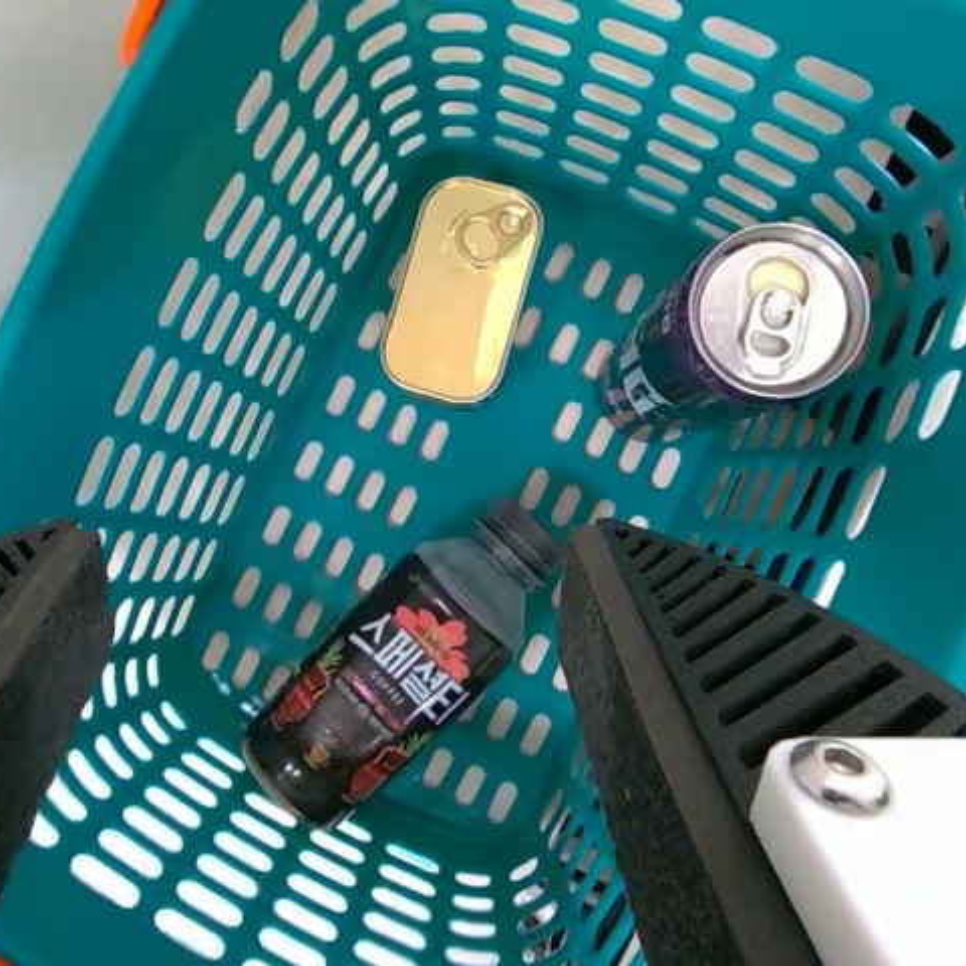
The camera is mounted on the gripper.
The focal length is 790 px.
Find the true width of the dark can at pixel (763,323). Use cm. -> 5.1 cm
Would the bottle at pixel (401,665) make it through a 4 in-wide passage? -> Yes
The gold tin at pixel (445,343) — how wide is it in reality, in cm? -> 5.3 cm
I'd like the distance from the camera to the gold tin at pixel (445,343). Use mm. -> 350 mm
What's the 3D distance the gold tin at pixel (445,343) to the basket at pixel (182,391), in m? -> 0.119 m
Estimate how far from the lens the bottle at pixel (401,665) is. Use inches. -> 12.9 in
